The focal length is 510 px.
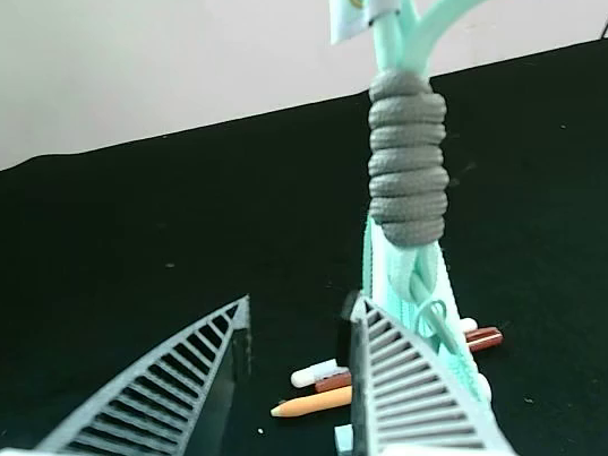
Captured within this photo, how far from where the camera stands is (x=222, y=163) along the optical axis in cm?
52.7

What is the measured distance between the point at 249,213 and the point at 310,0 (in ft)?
0.905

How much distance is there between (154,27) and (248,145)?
159mm

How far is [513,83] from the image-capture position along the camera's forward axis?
0.581 m

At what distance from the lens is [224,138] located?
55.6 centimetres

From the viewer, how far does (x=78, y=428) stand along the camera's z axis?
0.086 m

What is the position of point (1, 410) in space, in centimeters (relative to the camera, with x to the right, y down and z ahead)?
(-20.8, 12.6, 34.8)

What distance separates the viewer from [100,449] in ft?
0.277

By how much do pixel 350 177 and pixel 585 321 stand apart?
0.775 ft

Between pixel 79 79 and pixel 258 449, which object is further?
pixel 79 79

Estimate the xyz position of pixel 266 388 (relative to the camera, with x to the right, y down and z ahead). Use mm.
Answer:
(-26, 113, 360)

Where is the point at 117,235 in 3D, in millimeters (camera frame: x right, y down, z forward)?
(-169, 7, 461)

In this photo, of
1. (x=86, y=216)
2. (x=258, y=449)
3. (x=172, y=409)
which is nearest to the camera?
(x=172, y=409)

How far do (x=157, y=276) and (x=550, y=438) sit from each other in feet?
1.023

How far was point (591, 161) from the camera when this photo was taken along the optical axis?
506 mm

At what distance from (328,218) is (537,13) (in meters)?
0.440

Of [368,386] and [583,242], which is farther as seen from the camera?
[583,242]

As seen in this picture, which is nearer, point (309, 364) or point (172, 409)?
point (172, 409)

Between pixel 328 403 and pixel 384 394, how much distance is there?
10.32 inches

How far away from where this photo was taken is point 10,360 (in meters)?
0.375

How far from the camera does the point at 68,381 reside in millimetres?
364

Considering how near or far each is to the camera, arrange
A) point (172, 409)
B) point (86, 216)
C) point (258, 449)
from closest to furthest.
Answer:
1. point (172, 409)
2. point (258, 449)
3. point (86, 216)

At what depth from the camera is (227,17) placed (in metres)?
0.559
